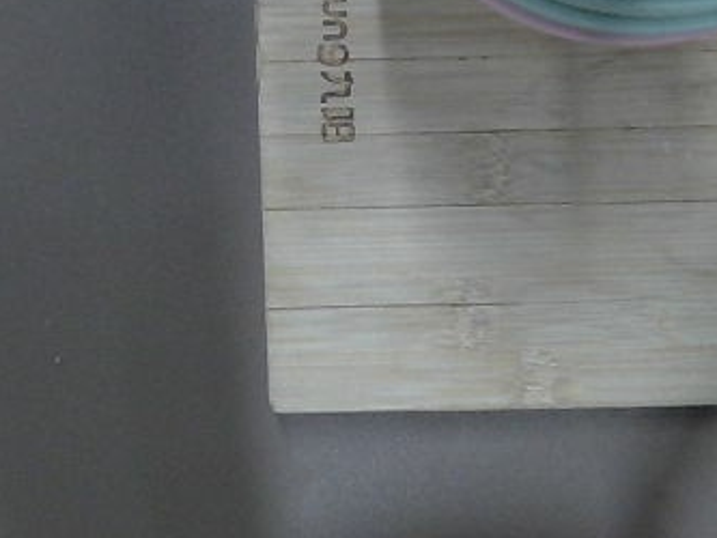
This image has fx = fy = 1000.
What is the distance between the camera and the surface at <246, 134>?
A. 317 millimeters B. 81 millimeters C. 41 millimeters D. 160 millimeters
A
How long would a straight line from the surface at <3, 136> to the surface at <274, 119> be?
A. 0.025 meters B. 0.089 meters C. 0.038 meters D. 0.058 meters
B
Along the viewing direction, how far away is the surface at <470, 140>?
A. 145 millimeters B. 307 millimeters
B
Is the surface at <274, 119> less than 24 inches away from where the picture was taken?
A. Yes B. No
A
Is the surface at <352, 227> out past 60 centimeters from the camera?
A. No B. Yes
A
